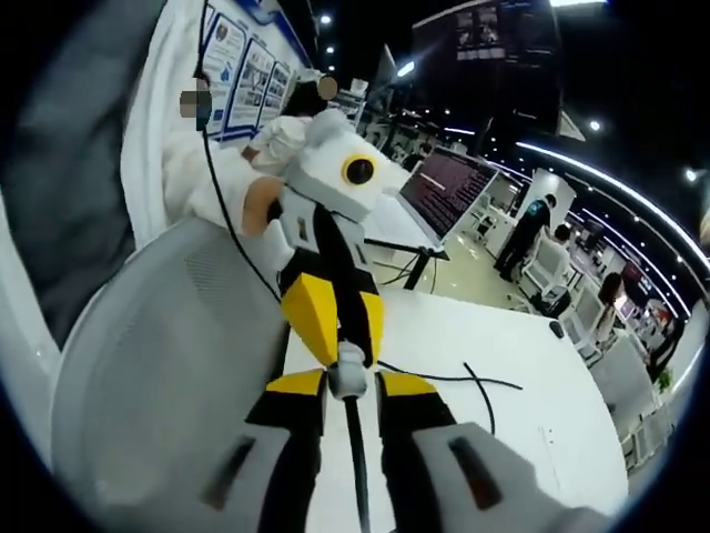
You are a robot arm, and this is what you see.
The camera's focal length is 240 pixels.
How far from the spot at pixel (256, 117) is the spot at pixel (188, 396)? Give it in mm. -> 3359 millimeters
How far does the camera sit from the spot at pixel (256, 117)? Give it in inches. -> 96.8 inches
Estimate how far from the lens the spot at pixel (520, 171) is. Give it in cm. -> 419.6 centimeters
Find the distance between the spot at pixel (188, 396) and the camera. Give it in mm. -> 163 millimeters
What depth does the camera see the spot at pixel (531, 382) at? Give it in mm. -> 448 millimeters
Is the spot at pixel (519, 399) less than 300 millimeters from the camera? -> no
